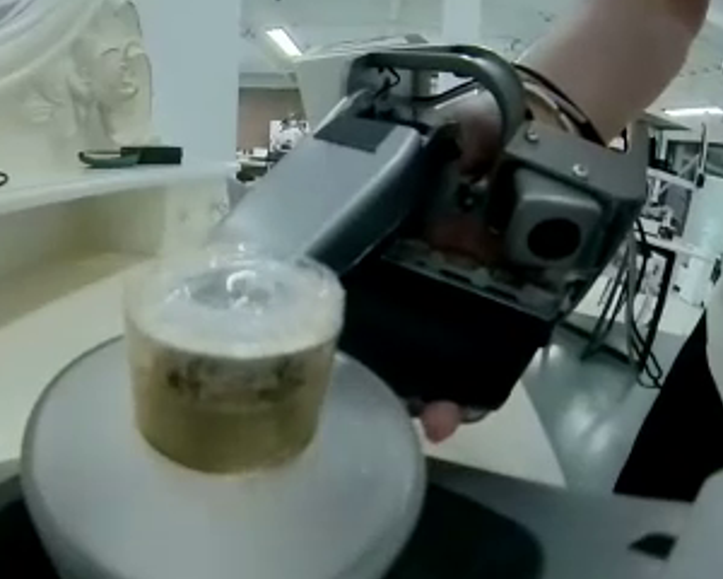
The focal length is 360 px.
So how far away from us is pixel x=10, y=78 in this picture? Tell me briefly. Looks like 15.8 cm.
Where along the depth axis is pixel x=222, y=104, counting from the camera? Tell me briefly. Estimated at 69.4 cm.
Depth estimate for pixel x=85, y=237, please. Tell me briefly. It's about 28.3 cm away.
Compare the depth of pixel x=184, y=61 and pixel x=196, y=131. Which is farther? Tell me briefly. Looks like pixel x=196, y=131.
I'd like the distance from the camera to pixel x=22, y=63. Tell me briefly. Depth: 16.6 cm.
